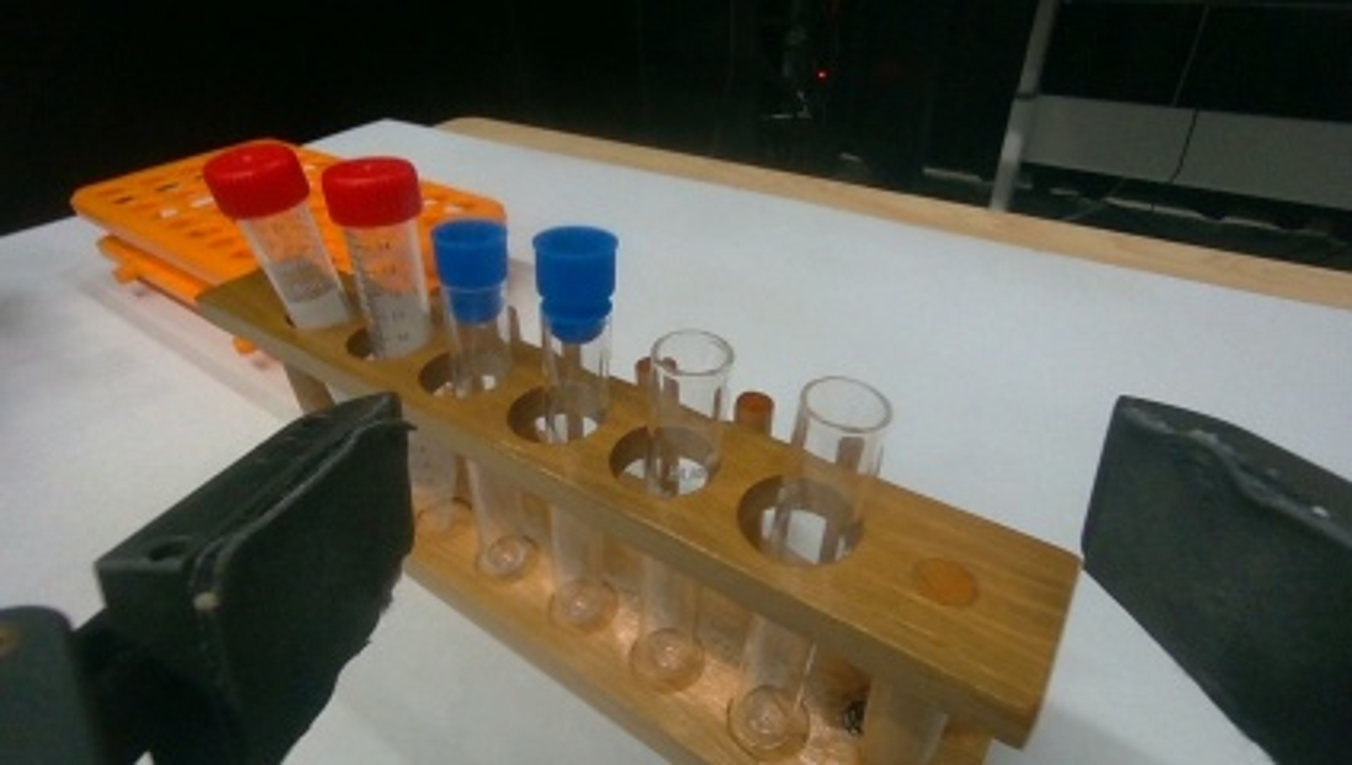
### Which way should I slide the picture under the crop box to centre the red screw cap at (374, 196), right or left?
Right

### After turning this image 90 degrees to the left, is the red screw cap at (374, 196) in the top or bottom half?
Bottom

